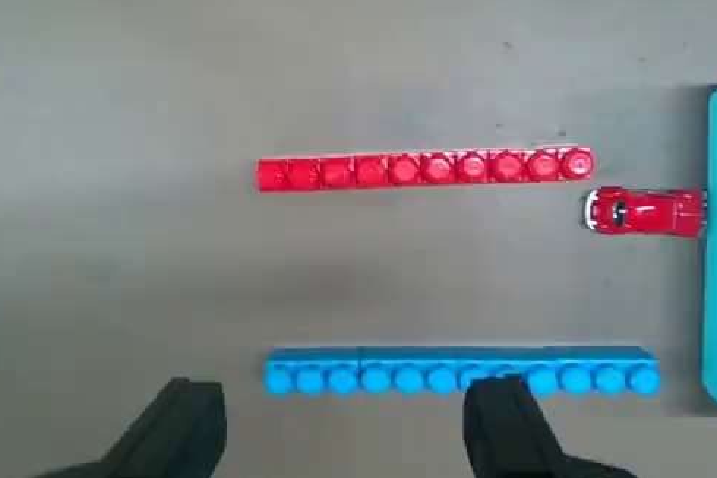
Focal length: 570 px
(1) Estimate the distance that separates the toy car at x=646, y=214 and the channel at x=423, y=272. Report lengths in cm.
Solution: It comes to 22.0 cm.
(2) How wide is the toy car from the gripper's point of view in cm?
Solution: Around 4.2 cm across.
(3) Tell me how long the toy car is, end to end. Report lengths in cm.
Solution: Estimated 10.8 cm.
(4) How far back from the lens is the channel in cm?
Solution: 57.7 cm.
